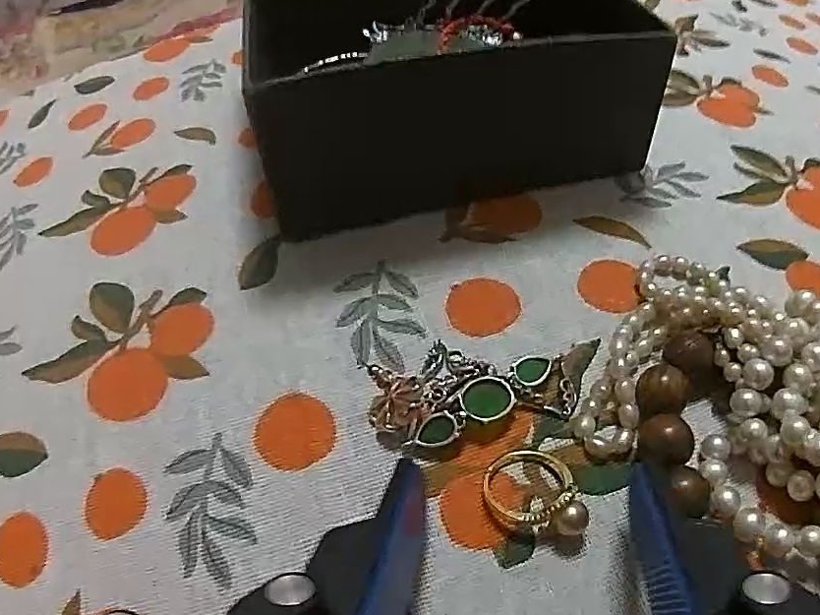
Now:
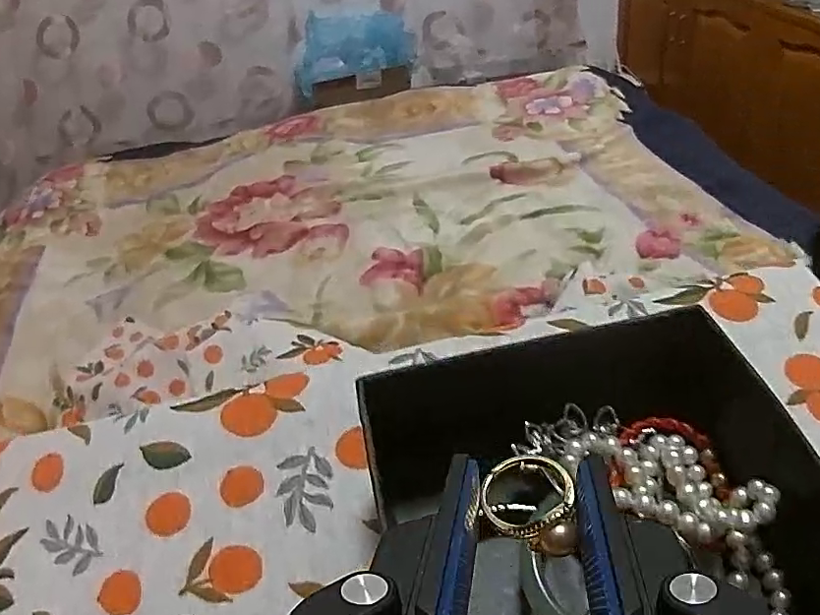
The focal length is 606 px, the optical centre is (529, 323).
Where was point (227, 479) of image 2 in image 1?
[142, 85]
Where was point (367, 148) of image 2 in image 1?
out of view
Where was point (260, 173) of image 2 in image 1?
[203, 9]
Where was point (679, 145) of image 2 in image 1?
out of view
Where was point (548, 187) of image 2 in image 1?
hidden
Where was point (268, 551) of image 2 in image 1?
[164, 115]
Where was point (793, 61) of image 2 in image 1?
out of view
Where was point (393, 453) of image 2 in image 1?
[274, 18]
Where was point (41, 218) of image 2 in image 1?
out of view
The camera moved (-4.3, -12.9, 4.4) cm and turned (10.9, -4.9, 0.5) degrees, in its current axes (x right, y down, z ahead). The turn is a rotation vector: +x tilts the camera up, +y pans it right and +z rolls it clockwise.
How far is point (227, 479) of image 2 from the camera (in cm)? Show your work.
In image 1: (142, 85)
Lens distortion: too large to triangulate
Depth by eye: about 21.9 cm
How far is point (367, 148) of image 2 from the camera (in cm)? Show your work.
In image 1: out of view, so can't triangulate
Depth by eye: about 111.6 cm
